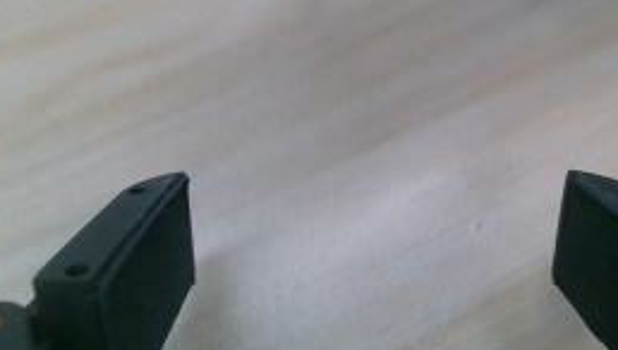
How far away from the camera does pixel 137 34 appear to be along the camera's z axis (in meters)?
0.151

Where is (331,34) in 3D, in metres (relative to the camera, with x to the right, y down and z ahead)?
(0.007, -0.041, 0.153)

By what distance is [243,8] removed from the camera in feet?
0.515

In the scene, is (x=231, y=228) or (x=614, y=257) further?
(x=231, y=228)

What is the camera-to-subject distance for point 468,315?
0.119m

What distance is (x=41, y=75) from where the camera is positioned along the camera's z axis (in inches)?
5.69

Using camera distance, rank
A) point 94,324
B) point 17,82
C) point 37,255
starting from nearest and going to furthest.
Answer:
point 94,324 < point 37,255 < point 17,82

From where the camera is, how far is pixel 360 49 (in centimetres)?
15.1

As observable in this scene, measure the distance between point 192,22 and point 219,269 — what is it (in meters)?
0.075

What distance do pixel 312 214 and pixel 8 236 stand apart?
72mm

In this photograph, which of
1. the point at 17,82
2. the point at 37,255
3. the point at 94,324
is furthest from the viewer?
the point at 17,82

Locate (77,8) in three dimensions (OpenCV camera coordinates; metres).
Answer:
(-0.068, -0.049, 0.155)

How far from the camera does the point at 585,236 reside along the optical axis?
86 mm

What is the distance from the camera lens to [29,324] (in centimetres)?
6.6

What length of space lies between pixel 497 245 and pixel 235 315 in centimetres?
6.5

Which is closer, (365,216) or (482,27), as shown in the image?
(365,216)

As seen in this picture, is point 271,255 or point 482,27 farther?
point 482,27

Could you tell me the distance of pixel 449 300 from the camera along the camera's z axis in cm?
12.0

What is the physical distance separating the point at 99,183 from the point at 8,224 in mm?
23

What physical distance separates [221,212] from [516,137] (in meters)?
0.081

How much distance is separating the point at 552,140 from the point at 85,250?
0.394 ft

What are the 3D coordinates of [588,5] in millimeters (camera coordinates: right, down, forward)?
(89, -54, 162)

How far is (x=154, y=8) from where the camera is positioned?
156 millimetres
